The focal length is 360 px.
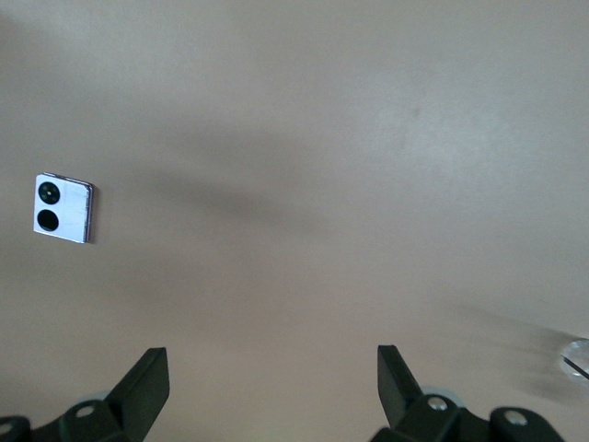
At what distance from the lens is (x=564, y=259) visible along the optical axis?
1.510 feet

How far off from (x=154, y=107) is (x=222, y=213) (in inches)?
6.41

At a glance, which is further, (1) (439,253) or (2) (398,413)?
(1) (439,253)

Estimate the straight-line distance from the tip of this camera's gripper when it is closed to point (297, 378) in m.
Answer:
0.413

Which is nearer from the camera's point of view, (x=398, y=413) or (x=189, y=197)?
(x=398, y=413)

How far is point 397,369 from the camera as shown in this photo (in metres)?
0.126

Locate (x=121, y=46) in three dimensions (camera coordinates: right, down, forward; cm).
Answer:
(-22.1, -22.2, 44.6)

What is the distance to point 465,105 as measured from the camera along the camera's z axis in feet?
1.403

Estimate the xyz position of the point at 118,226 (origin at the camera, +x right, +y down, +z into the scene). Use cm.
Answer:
(-25.4, 0.6, 50.5)

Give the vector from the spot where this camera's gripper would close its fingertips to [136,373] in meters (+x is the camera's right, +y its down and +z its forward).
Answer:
(-0.046, -0.006, -0.038)

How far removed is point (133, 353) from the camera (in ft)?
1.817

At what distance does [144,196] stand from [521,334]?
0.555m

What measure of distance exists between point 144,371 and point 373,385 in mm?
475

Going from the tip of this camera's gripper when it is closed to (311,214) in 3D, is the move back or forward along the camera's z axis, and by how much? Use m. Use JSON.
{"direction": "forward", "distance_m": 0.313}

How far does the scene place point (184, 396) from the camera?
0.564 meters

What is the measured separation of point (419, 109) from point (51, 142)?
490mm

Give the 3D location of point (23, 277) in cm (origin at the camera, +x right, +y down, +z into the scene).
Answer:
(-41.8, 8.4, 53.9)

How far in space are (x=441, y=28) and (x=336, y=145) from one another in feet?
0.589

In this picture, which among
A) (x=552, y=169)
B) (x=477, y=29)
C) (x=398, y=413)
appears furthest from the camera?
(x=552, y=169)

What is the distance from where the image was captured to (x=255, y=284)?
0.507 m

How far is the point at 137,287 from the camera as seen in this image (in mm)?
526

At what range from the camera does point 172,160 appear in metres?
0.475

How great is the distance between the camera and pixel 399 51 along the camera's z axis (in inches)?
16.54

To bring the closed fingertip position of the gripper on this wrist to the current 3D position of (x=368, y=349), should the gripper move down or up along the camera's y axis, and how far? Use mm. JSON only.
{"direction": "down", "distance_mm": 125}

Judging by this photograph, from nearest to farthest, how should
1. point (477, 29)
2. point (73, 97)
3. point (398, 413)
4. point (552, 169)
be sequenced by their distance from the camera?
point (398, 413) → point (477, 29) → point (552, 169) → point (73, 97)

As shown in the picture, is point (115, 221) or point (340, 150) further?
point (115, 221)

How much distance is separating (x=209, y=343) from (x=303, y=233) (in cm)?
22.6
